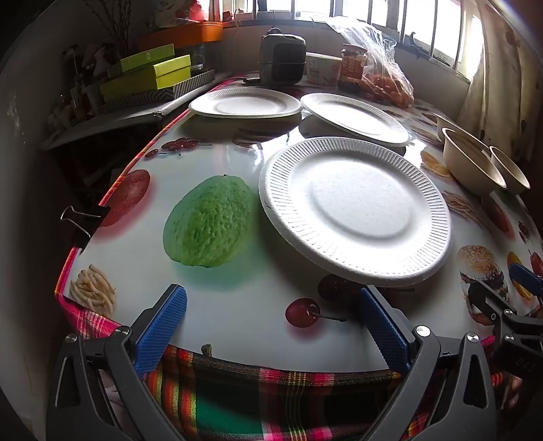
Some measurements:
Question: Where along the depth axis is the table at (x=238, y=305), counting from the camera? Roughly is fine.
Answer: approximately 11 centimeters

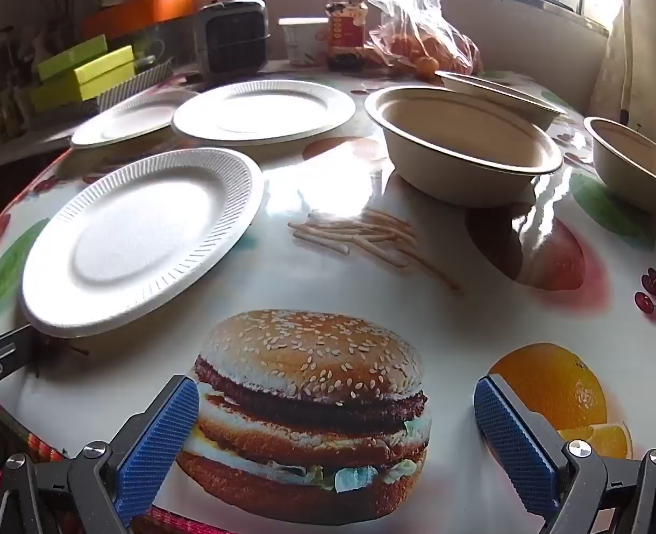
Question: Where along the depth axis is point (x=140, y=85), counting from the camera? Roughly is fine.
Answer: approximately 51 centimeters

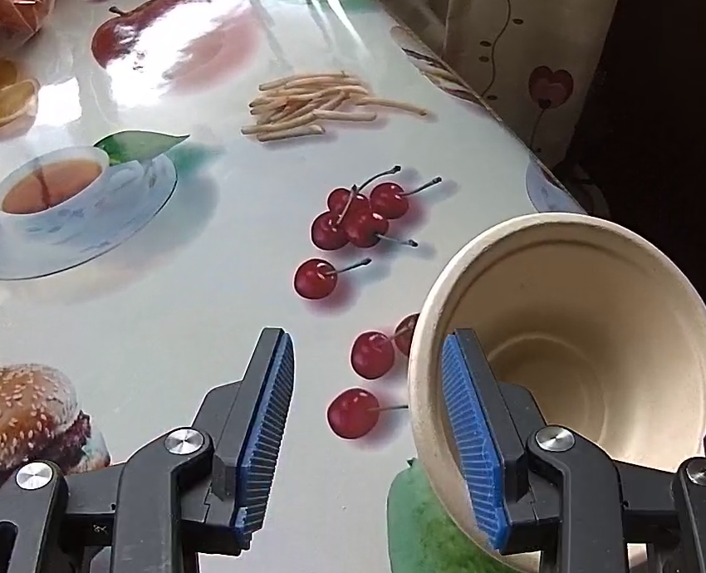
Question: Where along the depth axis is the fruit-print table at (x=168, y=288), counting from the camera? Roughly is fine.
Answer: approximately 20 centimeters

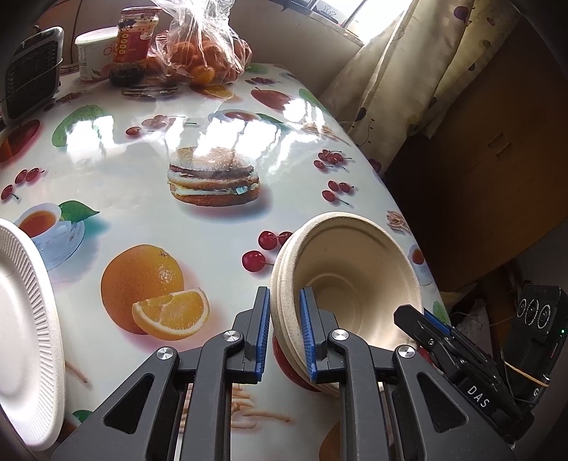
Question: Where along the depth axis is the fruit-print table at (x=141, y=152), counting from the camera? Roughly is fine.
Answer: approximately 17 centimeters

